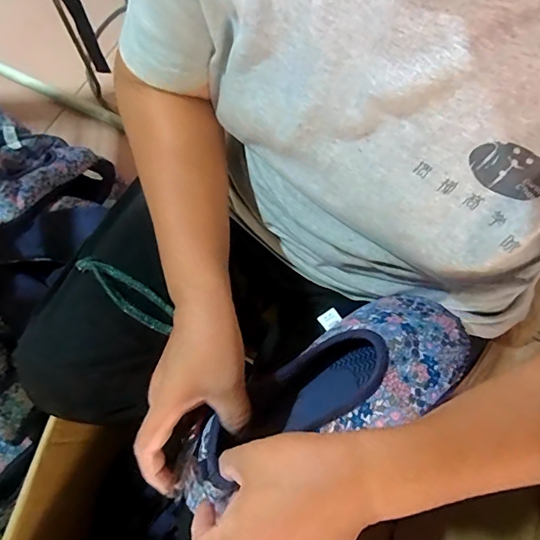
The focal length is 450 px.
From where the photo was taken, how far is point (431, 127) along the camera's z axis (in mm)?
251

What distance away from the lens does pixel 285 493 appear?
26.3 cm

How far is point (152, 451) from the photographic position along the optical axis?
322 mm

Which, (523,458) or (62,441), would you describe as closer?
(523,458)

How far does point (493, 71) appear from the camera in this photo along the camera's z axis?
20.8cm

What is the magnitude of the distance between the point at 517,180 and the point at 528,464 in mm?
169

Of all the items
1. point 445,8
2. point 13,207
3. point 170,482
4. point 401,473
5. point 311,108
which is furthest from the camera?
point 13,207

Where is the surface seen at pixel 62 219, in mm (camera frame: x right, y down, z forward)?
(-351, -86, 752)

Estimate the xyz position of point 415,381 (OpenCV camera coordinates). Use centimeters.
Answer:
(11.8, 9.0, 36.1)

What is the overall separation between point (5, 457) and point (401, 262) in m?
0.653

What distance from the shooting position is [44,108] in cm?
94.4

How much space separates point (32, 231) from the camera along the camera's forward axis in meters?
0.733

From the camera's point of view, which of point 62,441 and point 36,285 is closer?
point 62,441

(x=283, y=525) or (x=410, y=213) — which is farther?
(x=410, y=213)

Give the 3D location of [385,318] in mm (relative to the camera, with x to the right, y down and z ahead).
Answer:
(99, 42, 384)

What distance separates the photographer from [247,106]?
0.325 meters

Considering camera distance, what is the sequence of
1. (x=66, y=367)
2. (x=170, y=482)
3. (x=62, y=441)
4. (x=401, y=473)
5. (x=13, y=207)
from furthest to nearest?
(x=13, y=207), (x=62, y=441), (x=66, y=367), (x=170, y=482), (x=401, y=473)

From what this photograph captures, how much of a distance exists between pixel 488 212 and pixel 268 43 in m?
0.171

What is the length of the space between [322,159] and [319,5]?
4.36 inches

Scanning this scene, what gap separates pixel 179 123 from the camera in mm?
365

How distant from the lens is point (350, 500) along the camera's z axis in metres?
0.256

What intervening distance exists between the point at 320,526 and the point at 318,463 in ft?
0.111

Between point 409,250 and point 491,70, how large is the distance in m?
0.153
